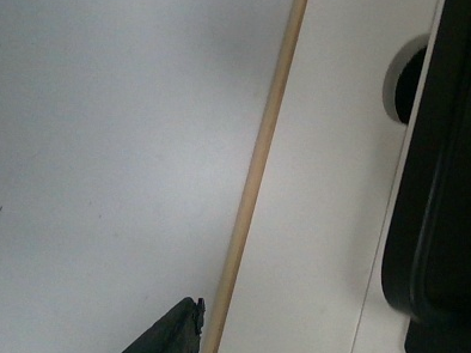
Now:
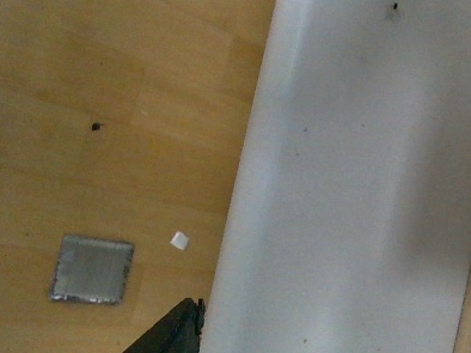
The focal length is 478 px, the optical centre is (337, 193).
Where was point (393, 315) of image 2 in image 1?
[125, 198]
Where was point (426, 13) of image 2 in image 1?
out of view
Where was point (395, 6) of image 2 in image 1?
out of view
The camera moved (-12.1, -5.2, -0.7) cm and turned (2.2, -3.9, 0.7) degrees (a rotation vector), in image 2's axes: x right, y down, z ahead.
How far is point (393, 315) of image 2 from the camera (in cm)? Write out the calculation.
Match in image 1: (125, 198)
Lens distortion: small
With the camera's turn undone = (125, 198) rotated by (-2.2, 3.9, -0.7) degrees = (163, 218)
Shift in x = 163 - 393 = -230 px
Pixels from centre = 163 - 337 = -174 px
Depth = (focal length · move right - pixels from centre · move ahead) / shift = (478 · (-12.1) - (-174) · (-0.7)) / (-230) = (-5783.8 - 121.8) / (-230) = -5905.6 / (-230) = 25.7 cm
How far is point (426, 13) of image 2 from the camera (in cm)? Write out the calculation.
Match in image 1: out of view, so can't triangulate
Estimated depth ≈ 25.6 cm
